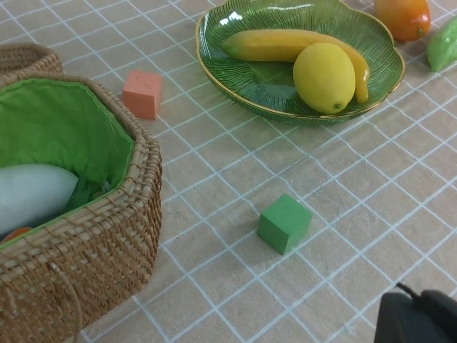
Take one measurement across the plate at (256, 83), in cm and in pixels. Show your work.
True span ≈ 24.9 cm
Endpoints: (198, 62), (404, 62)
Apparent span = 404 − 198 = 206 px
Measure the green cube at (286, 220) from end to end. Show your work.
True span ≈ 4.9 cm
Endpoints: (267, 244), (300, 204)
Apparent span = √((300 − 267)² + (244 − 204)²) = 52 px
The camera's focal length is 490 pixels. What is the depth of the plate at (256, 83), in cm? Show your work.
Depth = focal length × true span / apparent span = 490 × 24.9 / 206 = 59.2 cm
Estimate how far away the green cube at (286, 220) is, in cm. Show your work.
Depth = focal length × true span / apparent span = 490 × 4.9 / 52 = 46.2 cm
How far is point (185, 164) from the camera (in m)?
0.542
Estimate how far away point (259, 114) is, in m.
0.569
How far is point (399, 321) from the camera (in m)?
0.098
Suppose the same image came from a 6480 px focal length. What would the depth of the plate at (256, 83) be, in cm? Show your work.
Depth = focal length × true span / apparent span = 6480 × 24.9 / 206 = 783.3 cm
